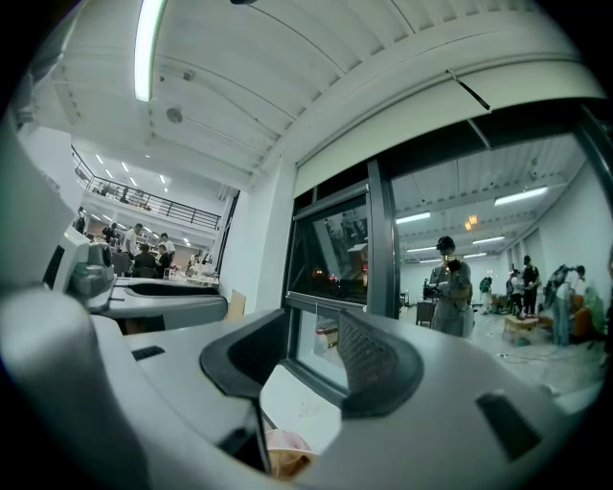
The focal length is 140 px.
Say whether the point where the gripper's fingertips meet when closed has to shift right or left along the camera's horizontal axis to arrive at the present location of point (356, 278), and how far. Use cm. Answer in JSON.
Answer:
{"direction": "right", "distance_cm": 28.0}

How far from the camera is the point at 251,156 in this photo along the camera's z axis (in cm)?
186.5

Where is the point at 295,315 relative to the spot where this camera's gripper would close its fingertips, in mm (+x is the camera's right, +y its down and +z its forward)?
(-153, 673, 1201)

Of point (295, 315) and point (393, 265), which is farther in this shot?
point (295, 315)

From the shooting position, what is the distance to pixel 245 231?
1898 mm

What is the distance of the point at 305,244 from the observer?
4.356 feet

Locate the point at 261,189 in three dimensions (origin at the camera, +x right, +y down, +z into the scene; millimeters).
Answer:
(-658, -675, 1782)

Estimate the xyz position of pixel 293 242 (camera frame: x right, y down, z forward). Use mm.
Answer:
(-180, 15, 1401)

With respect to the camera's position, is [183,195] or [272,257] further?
[183,195]

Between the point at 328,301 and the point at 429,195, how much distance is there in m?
2.785

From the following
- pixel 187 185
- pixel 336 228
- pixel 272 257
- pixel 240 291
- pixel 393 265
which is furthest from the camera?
pixel 187 185

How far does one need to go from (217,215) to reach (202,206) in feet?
2.928

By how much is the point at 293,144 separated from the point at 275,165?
0.392 m

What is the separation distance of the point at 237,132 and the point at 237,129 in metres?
0.051

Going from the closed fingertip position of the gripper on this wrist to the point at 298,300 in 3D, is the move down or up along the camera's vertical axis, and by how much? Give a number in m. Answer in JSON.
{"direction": "down", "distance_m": 0.449}

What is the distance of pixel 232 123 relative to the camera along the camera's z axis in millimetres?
1297

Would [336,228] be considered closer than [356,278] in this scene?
No

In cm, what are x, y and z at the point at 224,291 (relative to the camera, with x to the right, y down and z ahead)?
(-150.8, 87.2, 219.0)

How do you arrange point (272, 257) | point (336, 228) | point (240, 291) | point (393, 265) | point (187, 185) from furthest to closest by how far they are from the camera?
point (187, 185), point (240, 291), point (272, 257), point (336, 228), point (393, 265)

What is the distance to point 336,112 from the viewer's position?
3.184 ft

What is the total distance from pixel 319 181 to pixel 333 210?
1.010 feet

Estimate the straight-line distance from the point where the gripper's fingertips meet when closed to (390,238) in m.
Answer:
0.778

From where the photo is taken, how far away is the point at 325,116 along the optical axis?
40.24 inches

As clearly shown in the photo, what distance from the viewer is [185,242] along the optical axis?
5.716 m

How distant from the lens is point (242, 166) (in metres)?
2.069

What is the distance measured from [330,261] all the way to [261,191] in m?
1.326

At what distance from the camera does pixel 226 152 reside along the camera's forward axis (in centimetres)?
174.9
